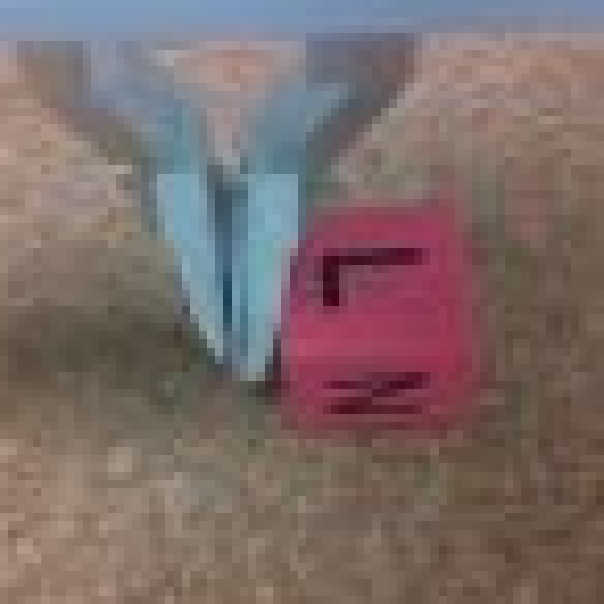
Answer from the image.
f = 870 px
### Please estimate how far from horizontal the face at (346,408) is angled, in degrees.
88

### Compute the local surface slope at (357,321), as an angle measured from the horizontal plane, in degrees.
9

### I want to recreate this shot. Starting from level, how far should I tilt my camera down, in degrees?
58

